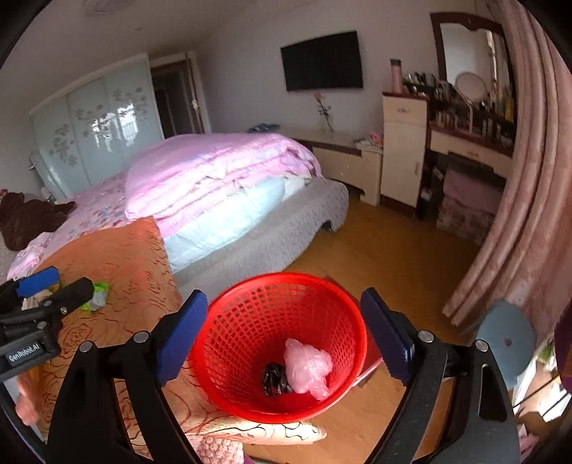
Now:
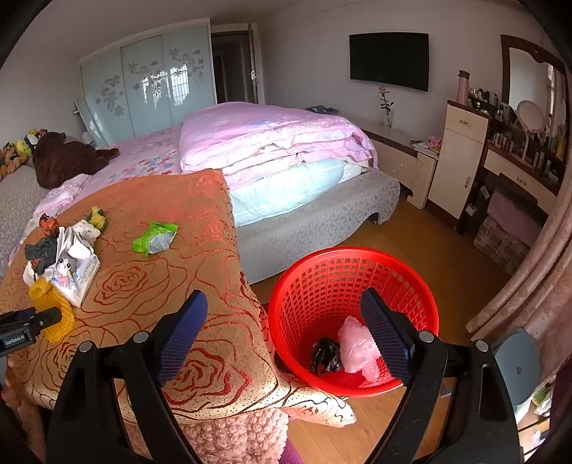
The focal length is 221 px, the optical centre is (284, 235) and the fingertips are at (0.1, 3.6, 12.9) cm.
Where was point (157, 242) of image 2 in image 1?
[96, 299]
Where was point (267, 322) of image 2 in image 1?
[190, 363]
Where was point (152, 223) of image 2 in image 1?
[93, 282]
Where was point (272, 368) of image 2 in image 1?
[188, 404]
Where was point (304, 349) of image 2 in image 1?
[255, 375]
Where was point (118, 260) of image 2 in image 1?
[72, 319]
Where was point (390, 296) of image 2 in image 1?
[321, 315]
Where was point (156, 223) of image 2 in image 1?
[95, 282]
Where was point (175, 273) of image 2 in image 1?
[111, 325]
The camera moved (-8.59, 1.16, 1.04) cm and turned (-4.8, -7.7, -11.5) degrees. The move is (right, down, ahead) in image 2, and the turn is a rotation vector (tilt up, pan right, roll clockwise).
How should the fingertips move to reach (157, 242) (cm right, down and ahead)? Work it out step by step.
Same point in image 1: (96, 299)
Lens distortion: too large to triangulate
Depth by eye ~ 23.7 cm
Right of the camera ~ -15.5 cm
Down from the camera ~ 0.8 cm
From the fingertips = (right, down, depth) - fingertips = (-15.5, 0.8, 23.7) - (0.1, 3.6, 12.9) = (-15.6, -2.8, 10.8) cm
Would the fingertips close on that exact spot? no
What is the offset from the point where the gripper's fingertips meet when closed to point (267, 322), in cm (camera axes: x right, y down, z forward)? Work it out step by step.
Same point in image 1: (190, 363)
Lens distortion: too large to triangulate
Depth by eye ~ 22.9 cm
Right of the camera ~ -1.8 cm
Down from the camera ~ 9.5 cm
From the fingertips = (right, down, depth) - fingertips = (-1.8, 9.5, 22.9) - (0.1, 3.6, 12.9) = (-1.9, 5.9, 10.0) cm
Would the fingertips close on that exact spot? no
